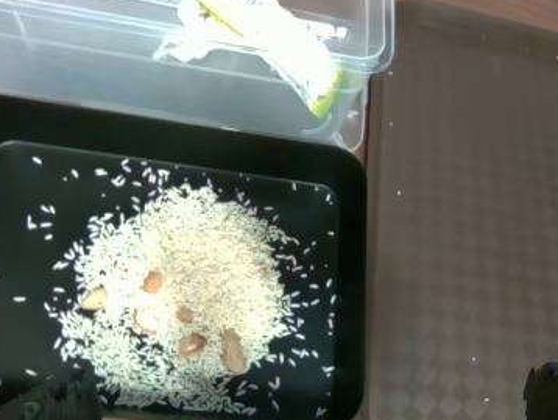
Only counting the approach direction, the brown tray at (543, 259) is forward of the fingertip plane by 269 mm.
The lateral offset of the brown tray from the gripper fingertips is 183 mm to the right.
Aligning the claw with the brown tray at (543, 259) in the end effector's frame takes 183 mm to the right and 135 mm down.
